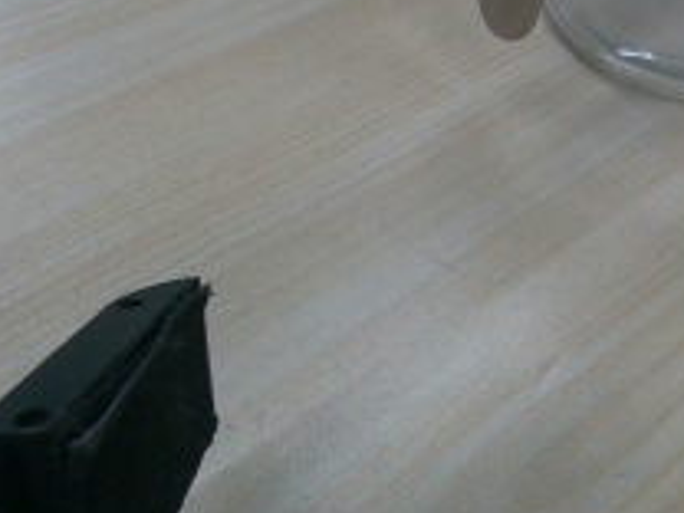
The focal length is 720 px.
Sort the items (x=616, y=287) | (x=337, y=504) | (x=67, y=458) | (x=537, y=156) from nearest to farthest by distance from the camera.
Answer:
(x=67, y=458)
(x=337, y=504)
(x=616, y=287)
(x=537, y=156)

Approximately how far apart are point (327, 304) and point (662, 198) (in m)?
0.082

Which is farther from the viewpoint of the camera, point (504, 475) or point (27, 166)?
point (27, 166)

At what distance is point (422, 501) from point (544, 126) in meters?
0.096

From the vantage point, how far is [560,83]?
0.586 feet

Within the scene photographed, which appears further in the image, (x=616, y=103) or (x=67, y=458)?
(x=616, y=103)

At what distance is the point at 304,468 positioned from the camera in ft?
0.397

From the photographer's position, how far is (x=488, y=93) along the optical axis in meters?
0.175

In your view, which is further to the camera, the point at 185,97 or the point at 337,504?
the point at 185,97

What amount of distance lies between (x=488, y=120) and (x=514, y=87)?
1.5 centimetres

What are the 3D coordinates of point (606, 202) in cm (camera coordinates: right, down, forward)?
(6.0, -1.2, 15.7)

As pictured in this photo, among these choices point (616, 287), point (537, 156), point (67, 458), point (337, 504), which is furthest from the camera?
point (537, 156)

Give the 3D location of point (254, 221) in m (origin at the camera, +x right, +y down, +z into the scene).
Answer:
(-0.017, -0.007, 0.150)

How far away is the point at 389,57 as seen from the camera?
7.15 inches

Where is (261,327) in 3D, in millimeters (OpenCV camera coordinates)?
(-15, 13, 136)

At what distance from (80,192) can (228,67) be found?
48 millimetres

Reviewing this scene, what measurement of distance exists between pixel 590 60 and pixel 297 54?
77mm

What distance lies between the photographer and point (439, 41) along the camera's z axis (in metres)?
0.186

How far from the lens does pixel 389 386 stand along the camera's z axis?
13.0 cm

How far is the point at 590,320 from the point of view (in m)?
0.139

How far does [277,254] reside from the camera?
0.146 meters

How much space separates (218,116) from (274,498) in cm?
8.8

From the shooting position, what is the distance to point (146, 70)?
0.573 feet
